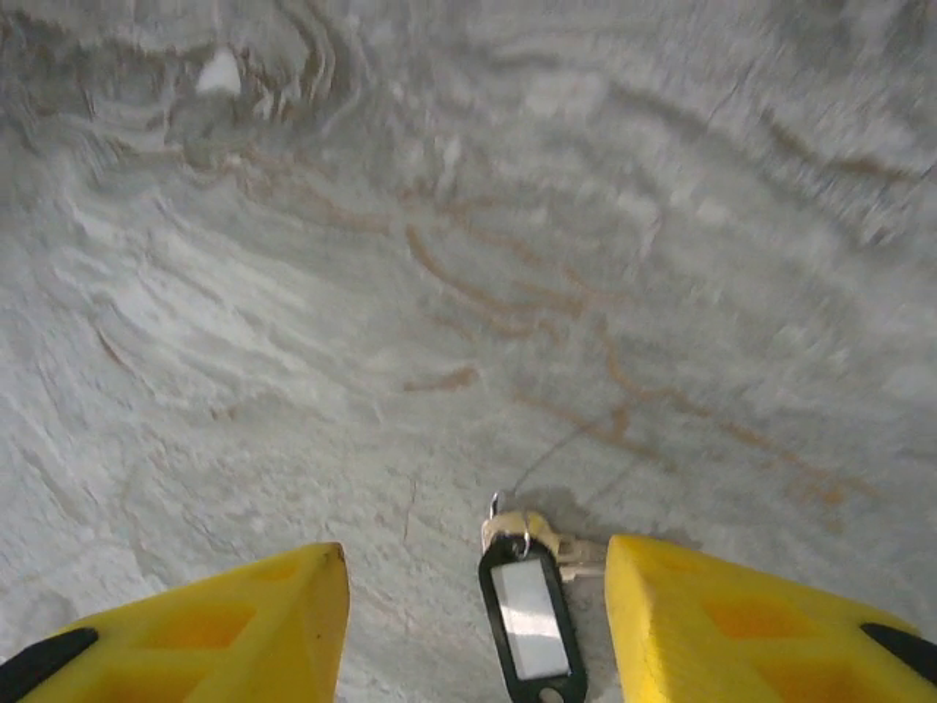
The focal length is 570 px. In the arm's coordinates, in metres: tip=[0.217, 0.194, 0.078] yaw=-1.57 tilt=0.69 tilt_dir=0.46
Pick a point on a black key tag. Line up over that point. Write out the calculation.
Black key tag: pixel (519, 571)
Going straight down, the gripper lands at: (560, 520)
Error right in the picture ~ -0.012 m
Error up in the picture ~ -0.013 m
Picture right, in the arm's axes = (cos(yaw), sin(yaw)) = (cos(-1.57), sin(-1.57)) = (0.001, -1.000)
Picture up, in the arm's axes = (-sin(yaw), cos(yaw)) = (1.000, 0.001)
Move = error right * picture right + error up * picture up = -0.012 * (0.001, -1.000) + (-0.013) * (1.000, 0.001) = (-0.013, 0.012) m
Target = tip + move = (0.217, 0.194) + (-0.013, 0.012) = (0.204, 0.206) m
Distance to move = sqrt((-0.013)**2 + 0.012**2) = 0.018 m
Lined up already (within 0.02 m)? 0.018 < 0.02, so yes
